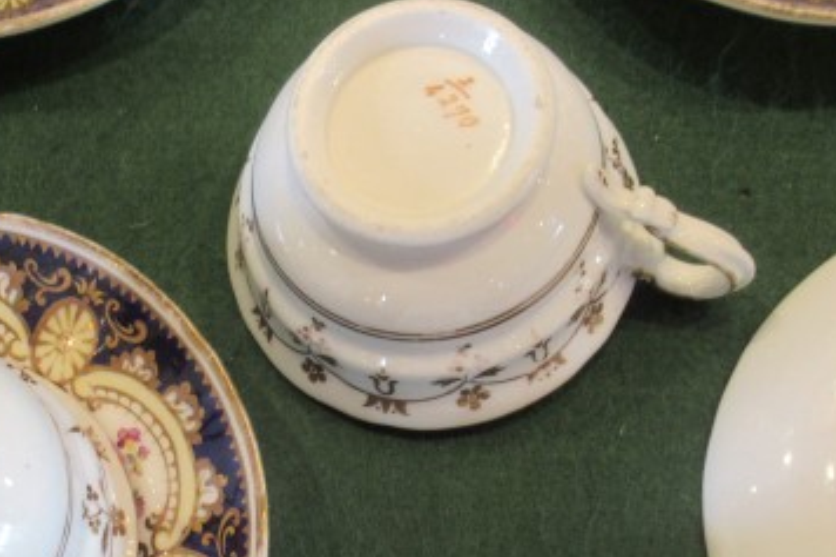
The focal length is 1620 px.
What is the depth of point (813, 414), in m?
0.326
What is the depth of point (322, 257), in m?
0.321
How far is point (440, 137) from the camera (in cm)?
31.4
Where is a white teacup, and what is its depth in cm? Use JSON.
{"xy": [449, 219], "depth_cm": 30.4}
